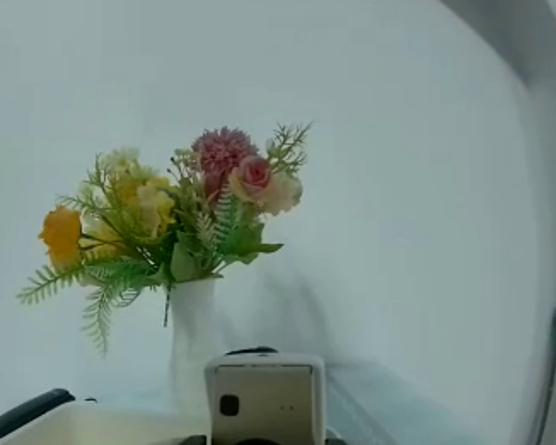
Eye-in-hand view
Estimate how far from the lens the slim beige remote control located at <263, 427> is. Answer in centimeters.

7.8 cm

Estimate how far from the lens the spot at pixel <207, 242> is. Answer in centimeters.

23.0 cm

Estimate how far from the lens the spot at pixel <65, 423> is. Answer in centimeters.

14.2 cm

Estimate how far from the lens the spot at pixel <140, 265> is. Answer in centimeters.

21.0 cm

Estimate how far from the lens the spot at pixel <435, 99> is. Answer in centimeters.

59.3 cm

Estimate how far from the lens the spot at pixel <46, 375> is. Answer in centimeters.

35.3 cm

